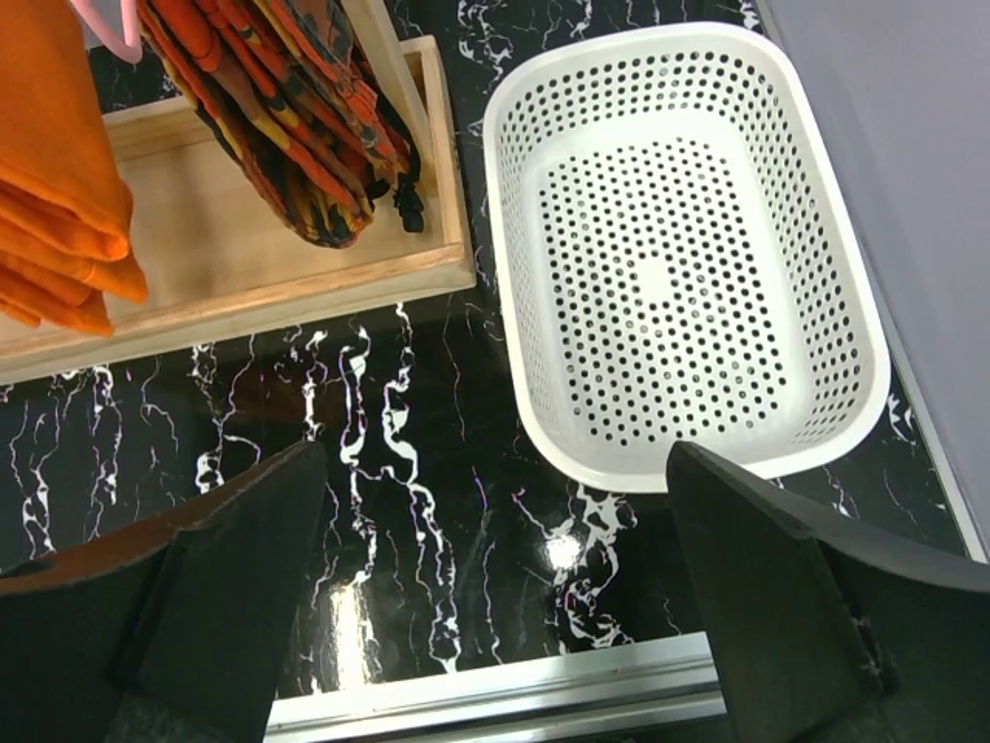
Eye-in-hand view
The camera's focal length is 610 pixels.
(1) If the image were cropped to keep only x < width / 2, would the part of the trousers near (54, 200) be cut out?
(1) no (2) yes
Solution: 1
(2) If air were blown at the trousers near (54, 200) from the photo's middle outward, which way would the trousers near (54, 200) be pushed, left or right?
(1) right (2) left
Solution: 2
